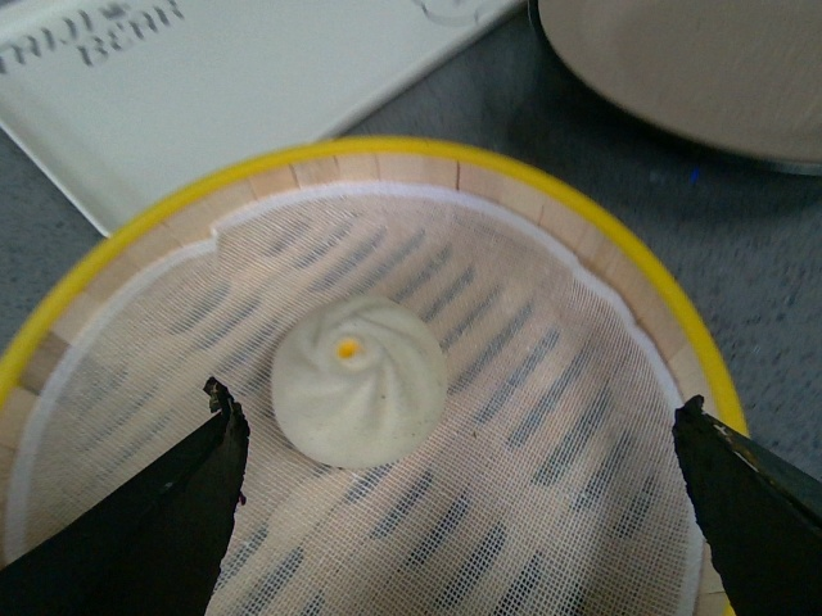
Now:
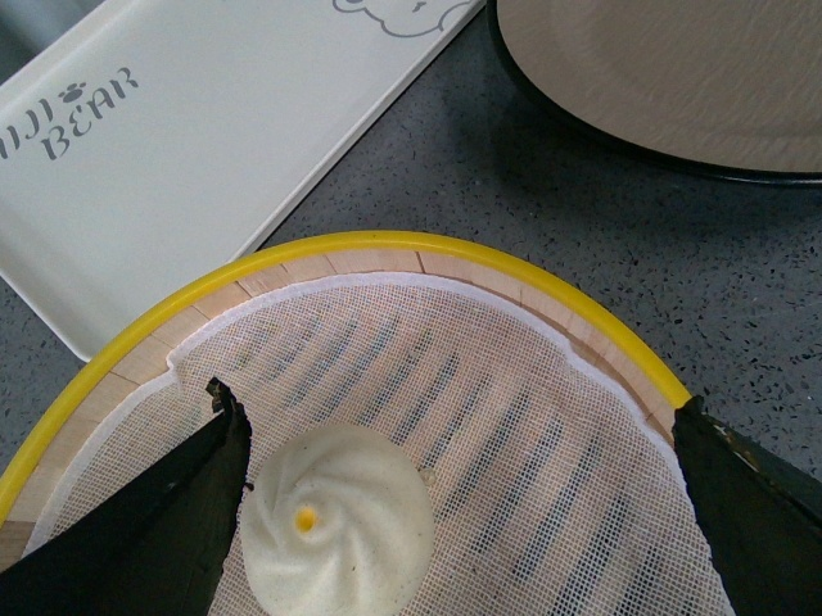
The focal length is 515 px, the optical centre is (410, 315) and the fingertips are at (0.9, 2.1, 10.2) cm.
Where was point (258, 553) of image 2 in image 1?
[296, 377]
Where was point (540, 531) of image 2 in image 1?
[534, 410]
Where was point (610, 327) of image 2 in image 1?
[621, 235]
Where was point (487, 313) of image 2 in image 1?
[507, 232]
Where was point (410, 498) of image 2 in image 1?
[434, 353]
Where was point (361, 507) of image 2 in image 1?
[396, 348]
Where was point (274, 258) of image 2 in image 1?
[331, 150]
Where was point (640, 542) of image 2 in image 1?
[617, 424]
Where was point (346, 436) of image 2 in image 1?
[381, 300]
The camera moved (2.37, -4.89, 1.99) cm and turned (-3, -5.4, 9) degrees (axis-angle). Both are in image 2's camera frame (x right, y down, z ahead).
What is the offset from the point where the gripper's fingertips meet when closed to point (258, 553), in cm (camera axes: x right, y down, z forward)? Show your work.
Match in image 1: (296, 377)
Lens distortion: small
Without the rotation = (296, 377) rotated by (3, 5.4, -9) degrees = (355, 362)
Disparity in y = 362 - 553 = -191 px
Pixels from centre = 362 - 315 = 47 px
Depth = (focal length * move down - pixels from centre * move ahead) / disparity = (515 * (-4.89) - 47 * 1.99) / (-191) = (-2518.35 - 93.53) / (-191) = -2611.88 / (-191) = 13.7 cm
Right of the camera = (x - centre x) * depth / focal length = (258 - 410) * 13.7 / 515 = -4.0 cm
Down from the camera = (y - centre y) * depth / focal length = (553 - 315) * 13.7 / 515 = 6.3 cm
From the fingertips = (right, down, depth) - fingertips = (-4.0, 6.3, 13.7) - (0.9, 2.1, 10.2) = (-4.9, 4.2, 3.5) cm
Would the fingertips close on that exact spot? no
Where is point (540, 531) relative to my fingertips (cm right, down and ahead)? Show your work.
Match in image 1: (534, 410)
Lens distortion: small
Without the rotation = (534, 410) rotated by (3, 5.4, -9) degrees = (597, 360)
Disparity in y = 360 - 531 = -171 px
Pixels from centre = 360 - 315 = 45 px
Depth = (focal length * move down - pixels from centre * move ahead) / disparity = (515 * (-4.89) - 45 * 1.99) / (-171) = (-2518.35 - 89.55) / (-171) = -2607.9 / (-171) = 15.3 cm
Right of the camera = (x - centre x) * depth / focal length = (540 - 410) * 15.3 / 515 = 3.9 cm
Down from the camera = (y - centre y) * depth / focal length = (531 - 315) * 15.3 / 515 = 6.4 cm
From the fingertips = (right, down, depth) - fingertips = (3.9, 6.4, 15.3) - (0.9, 2.1, 10.2) = (3.0, 4.3, 5.1) cm
Would the fingertips close on that exact spot? no
